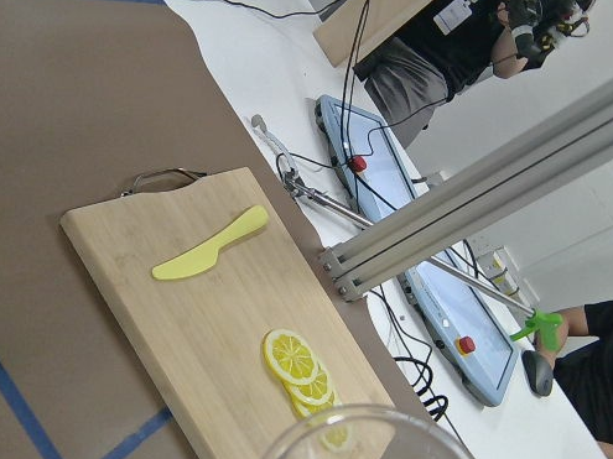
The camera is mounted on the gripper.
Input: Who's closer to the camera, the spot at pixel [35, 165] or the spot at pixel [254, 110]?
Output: spot at pixel [35, 165]
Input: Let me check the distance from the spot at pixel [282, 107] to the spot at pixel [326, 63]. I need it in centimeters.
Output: 28.7
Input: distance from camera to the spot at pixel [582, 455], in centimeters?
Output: 121.4
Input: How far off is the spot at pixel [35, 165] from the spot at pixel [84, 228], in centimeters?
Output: 7.1
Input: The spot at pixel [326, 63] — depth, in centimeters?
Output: 125.2
